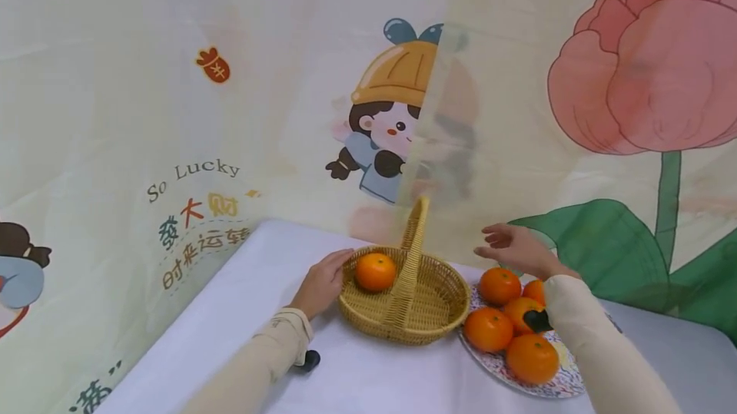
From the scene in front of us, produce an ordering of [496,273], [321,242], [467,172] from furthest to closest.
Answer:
1. [321,242]
2. [496,273]
3. [467,172]

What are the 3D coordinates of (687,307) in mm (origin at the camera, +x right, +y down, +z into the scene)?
(639, 223, 736)

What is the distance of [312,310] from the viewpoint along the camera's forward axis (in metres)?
0.569

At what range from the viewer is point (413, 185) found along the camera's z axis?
0.690 meters

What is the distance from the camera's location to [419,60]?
1.794ft

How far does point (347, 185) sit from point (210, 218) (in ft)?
1.015

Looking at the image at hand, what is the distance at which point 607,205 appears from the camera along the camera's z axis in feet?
2.022

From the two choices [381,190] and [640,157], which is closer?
[640,157]

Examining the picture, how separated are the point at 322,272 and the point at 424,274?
0.223 m

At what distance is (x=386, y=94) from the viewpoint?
1.994ft

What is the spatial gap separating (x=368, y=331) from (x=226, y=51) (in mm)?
560

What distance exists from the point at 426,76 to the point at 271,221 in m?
0.498

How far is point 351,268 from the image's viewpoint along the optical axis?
0.705 m

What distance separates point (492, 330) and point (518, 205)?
0.244 metres

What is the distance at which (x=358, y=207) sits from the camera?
774mm

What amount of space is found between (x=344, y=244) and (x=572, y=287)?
0.466 m

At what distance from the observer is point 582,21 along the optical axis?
17.16 inches

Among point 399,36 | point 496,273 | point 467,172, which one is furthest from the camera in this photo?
point 496,273

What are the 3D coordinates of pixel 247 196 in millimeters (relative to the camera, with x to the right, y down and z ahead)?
(-255, -25, 762)

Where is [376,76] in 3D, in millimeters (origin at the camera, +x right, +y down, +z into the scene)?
(13, -242, 594)

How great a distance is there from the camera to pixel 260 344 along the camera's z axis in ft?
1.545

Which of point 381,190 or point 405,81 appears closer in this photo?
point 405,81

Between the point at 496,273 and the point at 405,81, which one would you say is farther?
the point at 496,273
